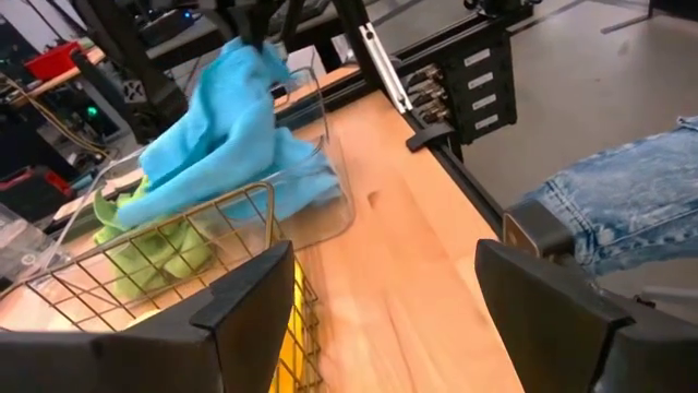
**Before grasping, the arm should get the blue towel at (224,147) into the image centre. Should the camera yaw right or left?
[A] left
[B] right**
A

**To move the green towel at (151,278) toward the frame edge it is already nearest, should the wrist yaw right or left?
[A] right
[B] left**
A

